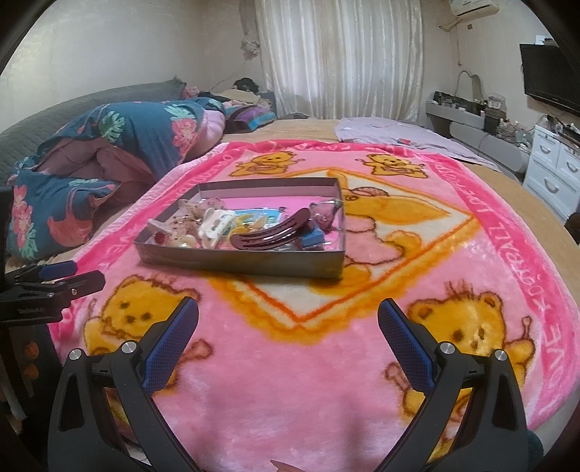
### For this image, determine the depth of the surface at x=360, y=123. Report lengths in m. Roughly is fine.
roughly 1.3 m

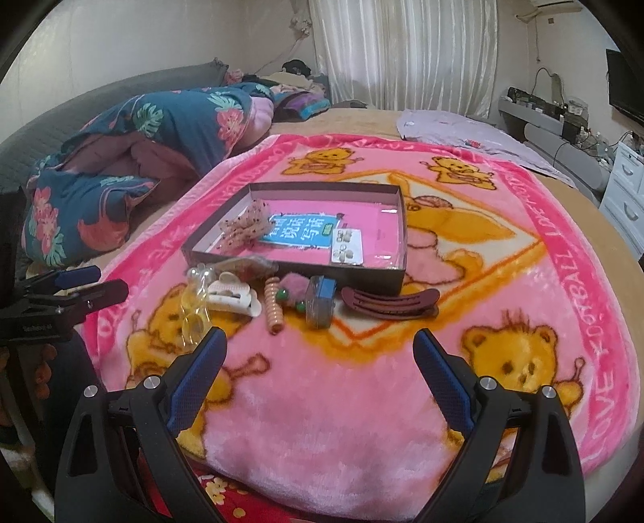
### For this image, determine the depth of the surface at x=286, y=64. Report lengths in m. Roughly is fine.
roughly 2.0 m

